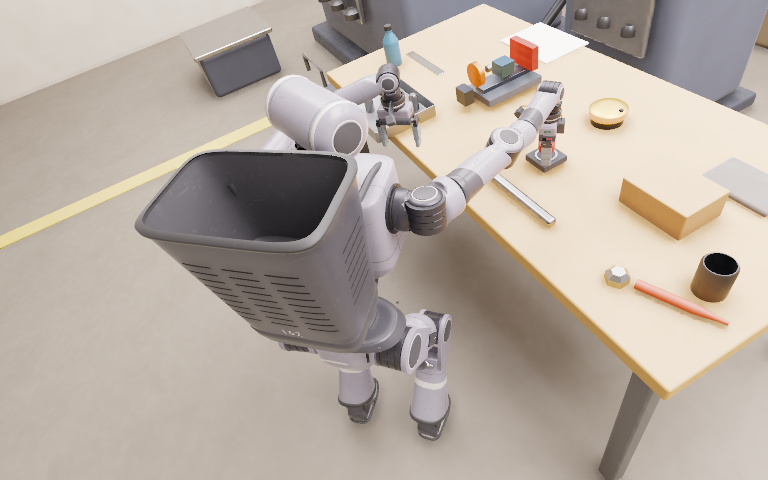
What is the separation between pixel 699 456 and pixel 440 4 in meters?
2.582

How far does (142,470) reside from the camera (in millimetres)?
1950

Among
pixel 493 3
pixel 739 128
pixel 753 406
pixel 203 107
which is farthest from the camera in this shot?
pixel 203 107

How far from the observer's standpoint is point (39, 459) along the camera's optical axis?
2076mm

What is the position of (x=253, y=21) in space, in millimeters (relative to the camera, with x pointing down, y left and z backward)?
(-1808, 1080, -4009)

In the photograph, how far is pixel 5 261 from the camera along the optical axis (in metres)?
3.091

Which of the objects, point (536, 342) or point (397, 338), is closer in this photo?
point (397, 338)

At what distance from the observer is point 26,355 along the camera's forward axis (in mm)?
2502

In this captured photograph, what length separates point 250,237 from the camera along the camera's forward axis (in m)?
1.141

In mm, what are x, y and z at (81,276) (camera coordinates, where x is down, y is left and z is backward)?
(214, 1775, -2842)

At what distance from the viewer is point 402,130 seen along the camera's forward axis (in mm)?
1818

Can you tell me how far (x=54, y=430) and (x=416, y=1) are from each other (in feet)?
9.373

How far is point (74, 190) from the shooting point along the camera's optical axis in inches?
138.21

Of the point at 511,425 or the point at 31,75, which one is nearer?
the point at 511,425

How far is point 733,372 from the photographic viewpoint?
175.5cm

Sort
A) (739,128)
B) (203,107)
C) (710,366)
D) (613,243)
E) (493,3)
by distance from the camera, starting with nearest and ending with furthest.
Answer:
(710,366)
(613,243)
(739,128)
(493,3)
(203,107)

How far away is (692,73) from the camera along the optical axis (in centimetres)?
235.4

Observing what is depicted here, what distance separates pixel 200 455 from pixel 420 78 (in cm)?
179.7

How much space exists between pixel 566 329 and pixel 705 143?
0.877 meters

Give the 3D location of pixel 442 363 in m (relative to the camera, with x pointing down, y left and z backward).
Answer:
(0.419, -0.199, -1.644)

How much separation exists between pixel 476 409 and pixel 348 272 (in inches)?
46.30

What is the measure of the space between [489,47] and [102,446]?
2396 mm

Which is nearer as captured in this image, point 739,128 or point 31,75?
point 739,128
